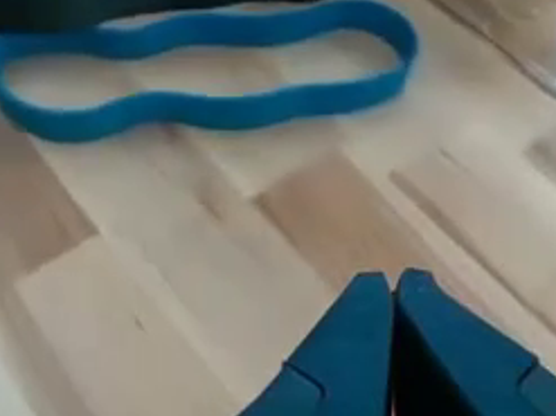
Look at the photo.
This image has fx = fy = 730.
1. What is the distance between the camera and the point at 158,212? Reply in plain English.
Somewhere near 0.238m.
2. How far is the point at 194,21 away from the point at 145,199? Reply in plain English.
Just about 0.076m.
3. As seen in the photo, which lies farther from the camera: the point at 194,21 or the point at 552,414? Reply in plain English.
My answer is the point at 194,21.
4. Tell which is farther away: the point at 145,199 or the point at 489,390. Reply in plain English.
The point at 145,199 sits farther back.
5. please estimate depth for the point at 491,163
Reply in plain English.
About 0.256m.
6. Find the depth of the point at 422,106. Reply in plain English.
Its depth is about 0.268m.
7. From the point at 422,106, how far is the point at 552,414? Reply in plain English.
Estimated: 0.215m.
